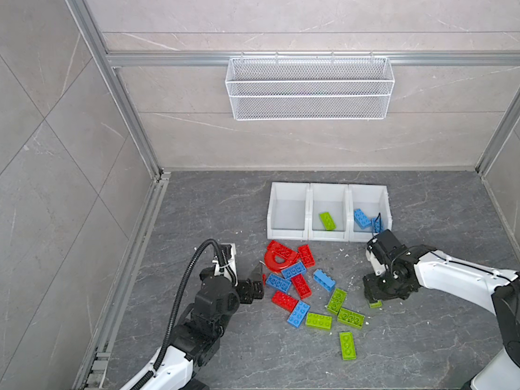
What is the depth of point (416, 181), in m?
1.202
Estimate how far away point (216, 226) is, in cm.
108.2
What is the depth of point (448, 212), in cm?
111.8
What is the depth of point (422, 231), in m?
1.068
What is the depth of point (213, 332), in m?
0.635
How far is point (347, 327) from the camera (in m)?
0.873
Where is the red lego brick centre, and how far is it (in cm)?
(298, 280), 93.6 cm
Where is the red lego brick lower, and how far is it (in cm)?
(285, 301), 90.1 cm
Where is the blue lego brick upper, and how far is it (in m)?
(297, 269), 0.958 m
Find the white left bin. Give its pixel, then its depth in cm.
(287, 217), 108.8 cm
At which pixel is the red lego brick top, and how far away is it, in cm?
(305, 251), 99.9 cm
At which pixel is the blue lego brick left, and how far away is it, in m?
(278, 283), 0.933 m
